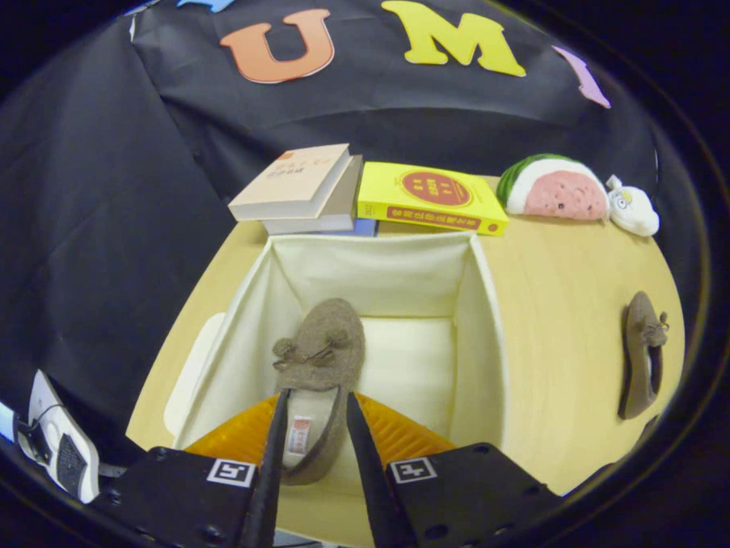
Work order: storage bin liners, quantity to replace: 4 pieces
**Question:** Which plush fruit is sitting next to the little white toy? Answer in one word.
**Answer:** Watermelon

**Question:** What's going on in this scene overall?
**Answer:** A gripper with orange pads is reaching into a cream bin on a light wooden table, where a brown slipper-like shoe lies. Books and soft toys sit behind the bin, and a matching shoe is off to the right. Colourful letters hang on a dark cloth in the background.

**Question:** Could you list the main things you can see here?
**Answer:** I can see a pair of shoes, a cream fabric bin, some books, a watermelon plush, a small white toy, colourful letters and a gripper.

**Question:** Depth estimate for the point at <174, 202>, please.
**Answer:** Depth: 25.7 in.

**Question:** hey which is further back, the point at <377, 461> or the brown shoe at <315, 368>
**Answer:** I'd go with the brown shoe at <315, 368>.

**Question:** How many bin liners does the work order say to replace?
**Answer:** 4 pieces

